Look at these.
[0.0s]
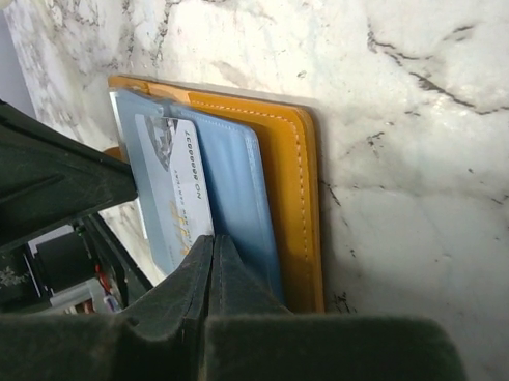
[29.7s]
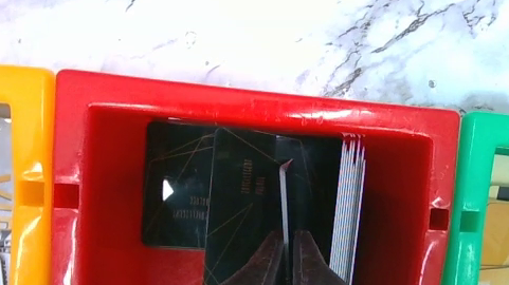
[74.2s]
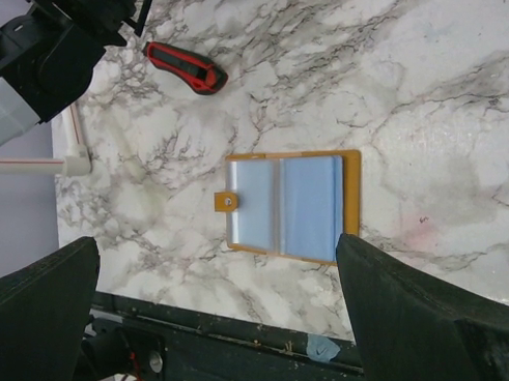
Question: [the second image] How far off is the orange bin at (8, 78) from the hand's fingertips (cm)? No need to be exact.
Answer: 10 centimeters.

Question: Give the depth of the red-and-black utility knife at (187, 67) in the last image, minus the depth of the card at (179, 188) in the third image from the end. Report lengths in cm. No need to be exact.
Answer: 31 centimeters.

